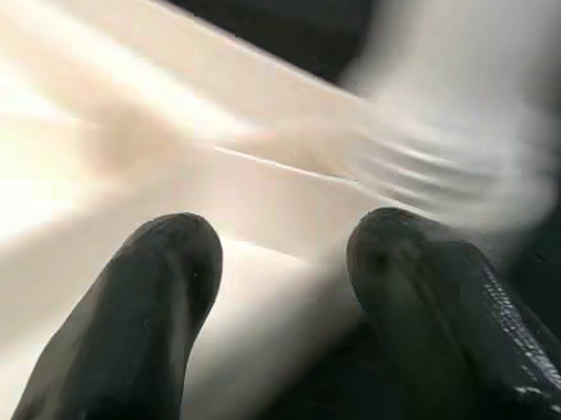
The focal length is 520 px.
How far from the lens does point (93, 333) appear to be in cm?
6.0

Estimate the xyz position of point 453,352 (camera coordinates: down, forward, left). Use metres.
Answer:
(0.017, 0.064, -0.020)

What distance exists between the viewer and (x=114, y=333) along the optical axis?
0.201 feet

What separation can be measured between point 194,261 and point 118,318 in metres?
0.023

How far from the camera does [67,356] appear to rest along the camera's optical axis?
5.9 centimetres

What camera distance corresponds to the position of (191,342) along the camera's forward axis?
84mm

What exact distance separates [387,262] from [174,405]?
0.038 meters

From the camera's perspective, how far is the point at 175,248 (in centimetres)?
7.9

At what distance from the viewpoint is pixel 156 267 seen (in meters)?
0.073

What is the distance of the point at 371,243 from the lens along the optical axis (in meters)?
0.089

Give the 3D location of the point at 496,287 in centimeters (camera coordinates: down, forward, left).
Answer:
(1.0, 6.8, -2.7)

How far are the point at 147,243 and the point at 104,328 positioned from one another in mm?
19

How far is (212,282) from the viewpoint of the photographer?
0.094 m

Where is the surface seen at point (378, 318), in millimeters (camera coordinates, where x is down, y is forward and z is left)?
(18, 87, -16)

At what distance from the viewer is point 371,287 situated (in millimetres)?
88
